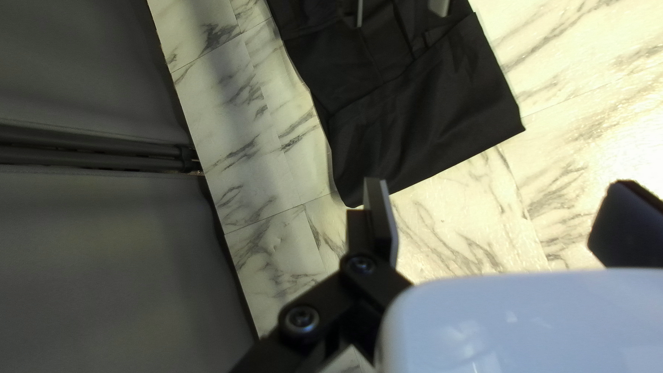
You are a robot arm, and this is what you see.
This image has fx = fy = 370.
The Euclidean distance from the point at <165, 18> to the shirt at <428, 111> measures 50.9 centimeters.
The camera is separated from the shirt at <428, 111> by 52.3 centimeters.
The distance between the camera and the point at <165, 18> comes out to 67.8 centimeters.
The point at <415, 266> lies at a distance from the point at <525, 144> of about 22.9 centimeters.
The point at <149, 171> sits 58.9 centimeters from the camera.
